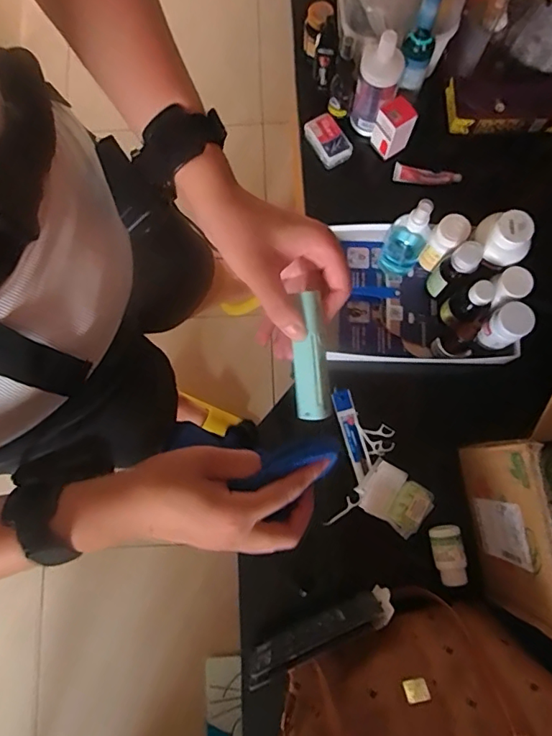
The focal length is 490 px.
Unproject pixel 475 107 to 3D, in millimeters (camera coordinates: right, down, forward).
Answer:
(307, -401, 757)

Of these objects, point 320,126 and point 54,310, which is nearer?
point 54,310

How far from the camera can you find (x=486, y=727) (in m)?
0.479

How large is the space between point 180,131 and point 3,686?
1.340 m

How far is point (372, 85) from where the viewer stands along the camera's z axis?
70.7 centimetres

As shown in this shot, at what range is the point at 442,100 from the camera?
823 millimetres

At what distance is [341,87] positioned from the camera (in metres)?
0.738

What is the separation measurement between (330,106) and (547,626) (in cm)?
75.4

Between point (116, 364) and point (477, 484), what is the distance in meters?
0.489

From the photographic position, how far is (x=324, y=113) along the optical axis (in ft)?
2.571

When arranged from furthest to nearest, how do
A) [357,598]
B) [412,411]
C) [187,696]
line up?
[187,696] → [412,411] → [357,598]

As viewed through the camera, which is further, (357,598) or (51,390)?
(357,598)

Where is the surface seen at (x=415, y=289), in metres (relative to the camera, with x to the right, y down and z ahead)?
(0.215, -0.121, 0.756)

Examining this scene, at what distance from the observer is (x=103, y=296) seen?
383 millimetres

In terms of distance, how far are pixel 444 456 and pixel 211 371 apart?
2.142 ft

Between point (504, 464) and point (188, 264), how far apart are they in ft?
1.615

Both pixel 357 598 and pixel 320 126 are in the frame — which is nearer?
pixel 357 598

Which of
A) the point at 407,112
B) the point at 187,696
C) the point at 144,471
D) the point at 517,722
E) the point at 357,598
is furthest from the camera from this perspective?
the point at 187,696

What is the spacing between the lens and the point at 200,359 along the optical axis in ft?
4.231

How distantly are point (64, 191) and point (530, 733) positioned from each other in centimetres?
61.9

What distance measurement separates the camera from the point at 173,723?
1109 millimetres

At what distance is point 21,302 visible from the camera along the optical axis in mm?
327

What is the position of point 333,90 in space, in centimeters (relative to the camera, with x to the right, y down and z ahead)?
(8.7, -42.1, 74.9)
